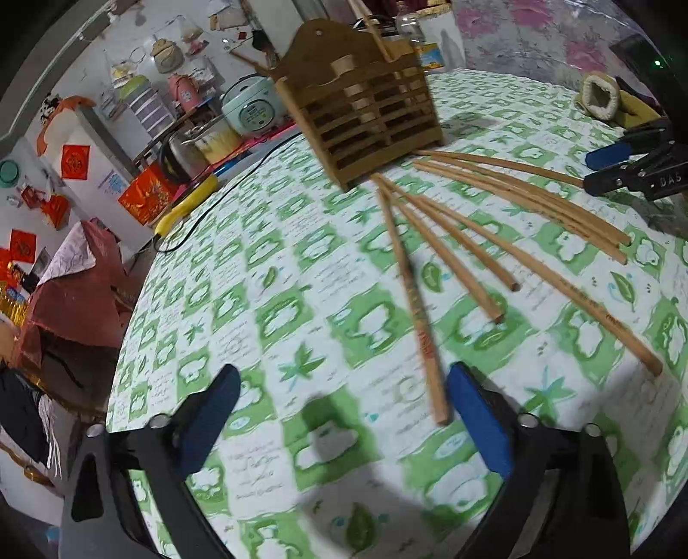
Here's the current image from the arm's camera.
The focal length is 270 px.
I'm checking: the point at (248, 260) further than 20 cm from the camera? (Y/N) Y
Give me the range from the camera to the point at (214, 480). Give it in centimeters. About 11.5 cm
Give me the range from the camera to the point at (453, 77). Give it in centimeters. About 48.2 cm
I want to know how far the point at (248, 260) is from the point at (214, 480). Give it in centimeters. About 19.9 cm
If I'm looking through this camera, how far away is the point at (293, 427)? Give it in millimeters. About 125 mm
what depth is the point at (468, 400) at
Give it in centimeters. About 8.9 cm
